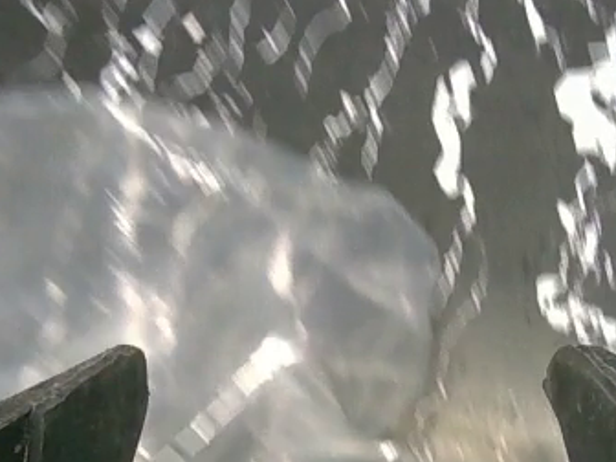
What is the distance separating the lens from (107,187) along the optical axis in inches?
12.08

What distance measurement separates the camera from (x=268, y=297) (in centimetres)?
26.9

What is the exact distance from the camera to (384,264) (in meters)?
0.262

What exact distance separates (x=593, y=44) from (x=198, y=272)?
0.576 ft

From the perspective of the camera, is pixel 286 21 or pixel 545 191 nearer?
pixel 545 191

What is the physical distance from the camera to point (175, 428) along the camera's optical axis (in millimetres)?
260

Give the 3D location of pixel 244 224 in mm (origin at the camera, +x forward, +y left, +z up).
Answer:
(284, 24, 2)

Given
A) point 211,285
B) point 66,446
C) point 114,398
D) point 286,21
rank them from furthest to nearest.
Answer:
1. point 286,21
2. point 211,285
3. point 114,398
4. point 66,446

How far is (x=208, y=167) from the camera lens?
298 mm

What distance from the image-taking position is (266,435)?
0.249 metres

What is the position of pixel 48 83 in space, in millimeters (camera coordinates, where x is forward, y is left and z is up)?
(336, 113, 64)

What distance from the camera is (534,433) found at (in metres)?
0.225

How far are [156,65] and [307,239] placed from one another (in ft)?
0.363

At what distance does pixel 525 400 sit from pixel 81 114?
8.66 inches

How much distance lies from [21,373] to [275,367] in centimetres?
10.1

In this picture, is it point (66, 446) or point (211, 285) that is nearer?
point (66, 446)

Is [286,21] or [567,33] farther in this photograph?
[286,21]

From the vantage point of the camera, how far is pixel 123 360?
13.8 cm

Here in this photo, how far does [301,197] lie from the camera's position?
28.2 centimetres

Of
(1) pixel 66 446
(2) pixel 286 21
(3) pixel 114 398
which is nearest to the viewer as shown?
(1) pixel 66 446

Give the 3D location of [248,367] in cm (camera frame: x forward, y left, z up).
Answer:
(26.1, 2.1, -4.9)

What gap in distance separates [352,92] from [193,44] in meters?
0.078

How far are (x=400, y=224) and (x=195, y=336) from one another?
0.086 metres
